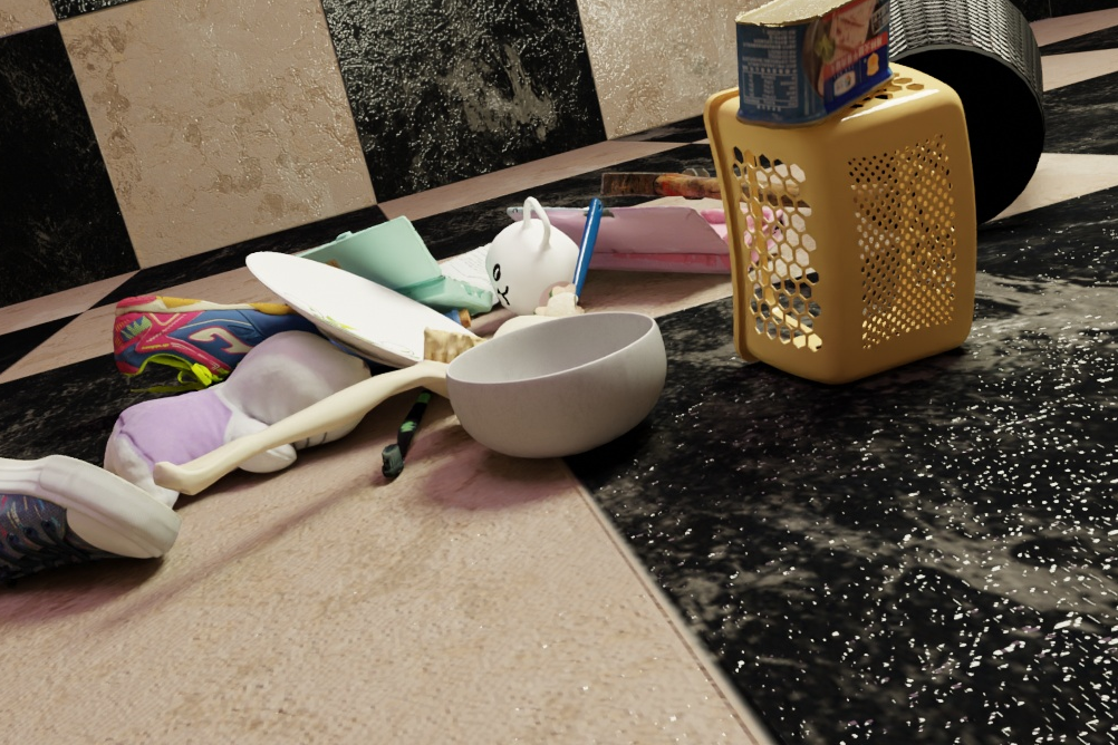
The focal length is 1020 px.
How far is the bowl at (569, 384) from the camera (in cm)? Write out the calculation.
Edge pixels: (456, 415), (667, 359)
Real size parallel to the image plane ≈ 13.5 cm
Size in pixels = √((667 − 456)² + (415 − 359)²) = 218 px
Depth = focal length × real size / size in pixels = 1020 × 13.5 / 218 = 63.2 cm
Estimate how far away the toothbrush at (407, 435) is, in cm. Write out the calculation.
Edge pixels: (425, 390), (389, 480)
Real size parallel to the image plane ≈ 7.1 cm
Size in pixels = √((425 − 389)² + (480 − 390)²) = 97 px
Depth = focal length × real size / size in pixels = 1020 × 7.1 / 97 = 74.7 cm
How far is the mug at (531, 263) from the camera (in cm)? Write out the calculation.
Edge pixels: (500, 304), (573, 240)
Real size parallel to the image plane ≈ 9.1 cm
Size in pixels = √((573 − 500)² + (304 − 240)²) = 97 px
Depth = focal length × real size / size in pixels = 1020 × 9.1 / 97 = 95.7 cm
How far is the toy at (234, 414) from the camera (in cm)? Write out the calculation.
Edge pixels: (122, 478), (361, 358)
Real size parallel to the image plane ≈ 20.1 cm
Size in pixels = √((361 − 122)² + (478 − 358)²) = 267 px
Depth = focal length × real size / size in pixels = 1020 × 20.1 / 267 = 76.8 cm
